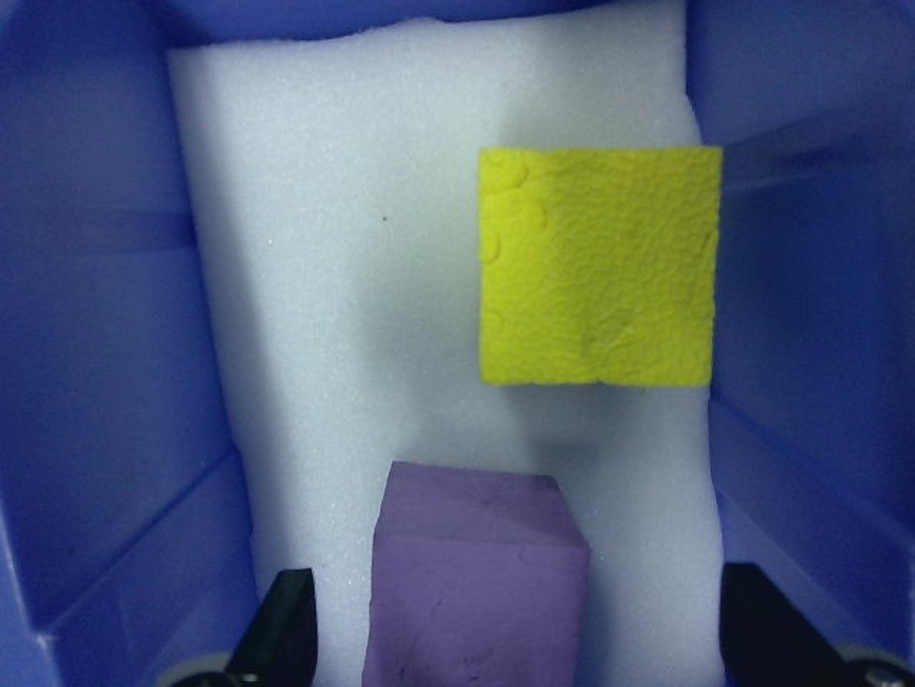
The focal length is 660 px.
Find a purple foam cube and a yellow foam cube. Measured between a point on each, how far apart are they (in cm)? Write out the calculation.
Purple foam cube: at (479, 581), depth ≈ 18.5 cm
Yellow foam cube: at (601, 265), depth ≈ 16.7 cm
Offset across the image ≈ 9.1 cm
Depth offset = 18.5 − 16.7 = 1.8 cm
Total distance = √(offset across the image² + depth offset²) = √(9.1² + 1.8²) = 9.3 cm
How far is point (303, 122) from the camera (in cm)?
22.1
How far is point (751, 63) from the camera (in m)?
0.178
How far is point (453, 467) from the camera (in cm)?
24.0
